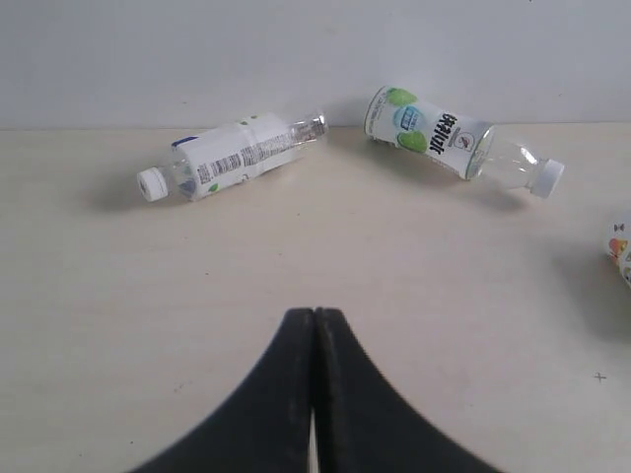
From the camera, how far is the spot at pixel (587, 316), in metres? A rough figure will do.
0.43 metres.

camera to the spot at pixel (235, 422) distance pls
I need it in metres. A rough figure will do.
0.07 metres.

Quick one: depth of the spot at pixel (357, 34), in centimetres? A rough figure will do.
57 centimetres.

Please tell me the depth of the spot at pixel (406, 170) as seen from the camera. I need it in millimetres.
581 millimetres.

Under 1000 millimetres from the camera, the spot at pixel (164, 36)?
Yes.

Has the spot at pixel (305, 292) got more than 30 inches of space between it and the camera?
No.

